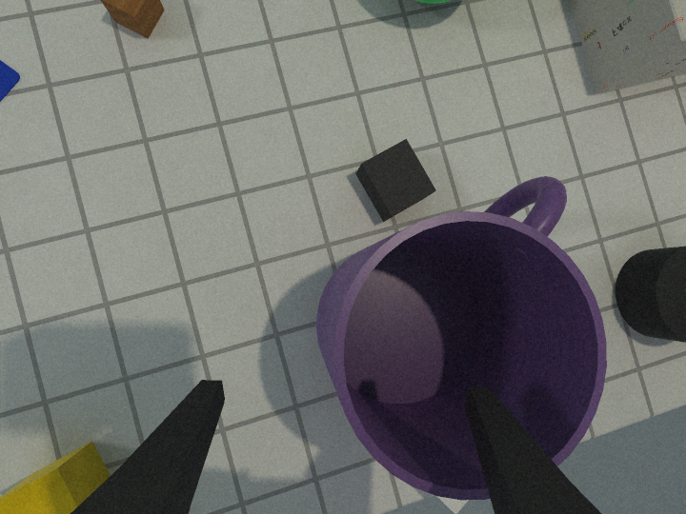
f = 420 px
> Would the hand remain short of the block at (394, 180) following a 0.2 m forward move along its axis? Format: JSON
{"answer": false}
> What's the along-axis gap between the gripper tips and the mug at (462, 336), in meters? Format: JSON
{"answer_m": 0.077}
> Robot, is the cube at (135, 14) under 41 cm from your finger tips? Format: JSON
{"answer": true}
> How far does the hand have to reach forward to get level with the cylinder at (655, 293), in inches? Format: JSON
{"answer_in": 3.2}
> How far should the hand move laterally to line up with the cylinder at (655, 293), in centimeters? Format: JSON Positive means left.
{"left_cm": -15.4}
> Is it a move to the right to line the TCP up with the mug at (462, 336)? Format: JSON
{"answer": true}
